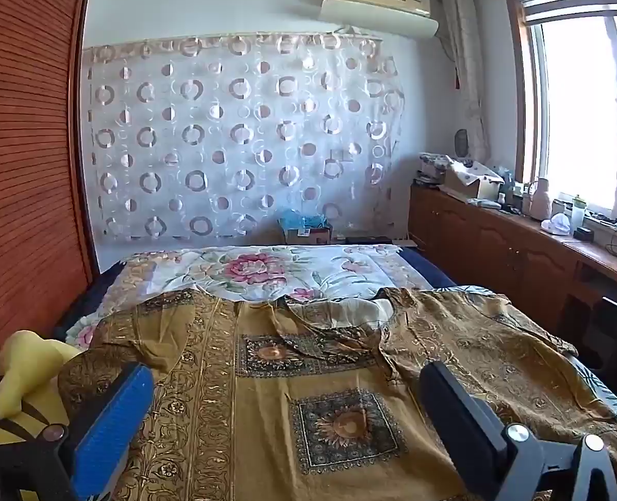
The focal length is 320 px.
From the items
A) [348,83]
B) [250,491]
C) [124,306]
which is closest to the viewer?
[250,491]

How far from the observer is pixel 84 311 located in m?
0.785

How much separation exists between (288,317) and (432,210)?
1.765 m

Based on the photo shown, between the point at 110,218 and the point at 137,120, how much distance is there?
2.213ft

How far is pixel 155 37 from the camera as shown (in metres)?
1.530

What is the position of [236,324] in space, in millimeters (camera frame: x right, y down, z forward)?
(-96, 99, 413)

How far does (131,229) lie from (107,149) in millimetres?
567

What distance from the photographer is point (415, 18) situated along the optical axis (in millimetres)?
1594

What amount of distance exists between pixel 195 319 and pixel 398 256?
1.168 metres

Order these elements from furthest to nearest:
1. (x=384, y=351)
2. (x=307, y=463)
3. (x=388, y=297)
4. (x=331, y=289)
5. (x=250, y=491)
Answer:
(x=331, y=289) > (x=388, y=297) > (x=384, y=351) > (x=307, y=463) > (x=250, y=491)

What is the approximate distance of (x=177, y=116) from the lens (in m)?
1.729

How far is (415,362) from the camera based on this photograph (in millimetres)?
348

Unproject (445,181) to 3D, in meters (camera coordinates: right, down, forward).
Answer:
(0.854, -0.439, 1.839)

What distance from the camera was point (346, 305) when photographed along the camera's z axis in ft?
1.515

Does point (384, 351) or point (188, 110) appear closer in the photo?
point (384, 351)

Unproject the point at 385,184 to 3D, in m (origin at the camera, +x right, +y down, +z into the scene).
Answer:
(0.526, -0.456, 2.119)

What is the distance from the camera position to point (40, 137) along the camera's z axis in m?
0.703

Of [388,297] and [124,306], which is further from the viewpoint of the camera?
[124,306]

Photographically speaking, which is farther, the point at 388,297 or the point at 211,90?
the point at 211,90

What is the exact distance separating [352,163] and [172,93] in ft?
4.041

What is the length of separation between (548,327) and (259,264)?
1.296m

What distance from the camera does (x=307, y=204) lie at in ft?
6.809

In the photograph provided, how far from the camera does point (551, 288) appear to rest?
3.544 feet
